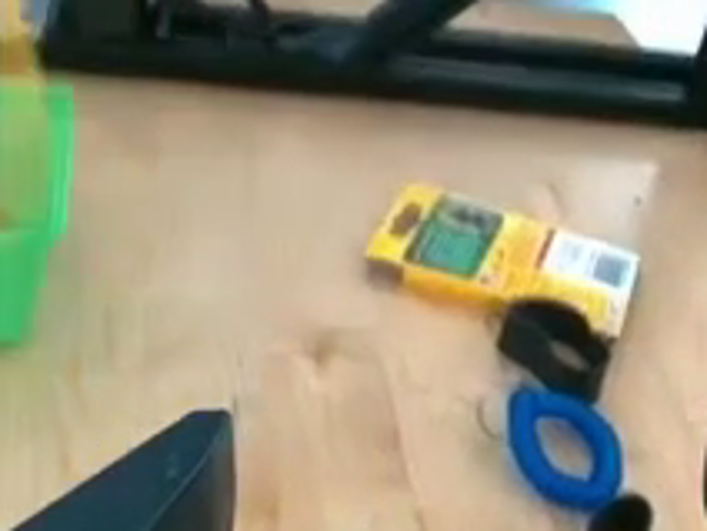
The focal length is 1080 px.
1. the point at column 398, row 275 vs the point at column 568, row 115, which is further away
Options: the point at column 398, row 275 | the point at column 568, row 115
the point at column 568, row 115
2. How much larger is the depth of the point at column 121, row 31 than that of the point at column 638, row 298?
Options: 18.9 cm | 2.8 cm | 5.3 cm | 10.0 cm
10.0 cm
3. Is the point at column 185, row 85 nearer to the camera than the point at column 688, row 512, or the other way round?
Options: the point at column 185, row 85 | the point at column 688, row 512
the point at column 688, row 512
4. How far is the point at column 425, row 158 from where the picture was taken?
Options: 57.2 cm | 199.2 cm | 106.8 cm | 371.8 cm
57.2 cm
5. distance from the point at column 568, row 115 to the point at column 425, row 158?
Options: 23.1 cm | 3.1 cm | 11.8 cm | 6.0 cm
11.8 cm
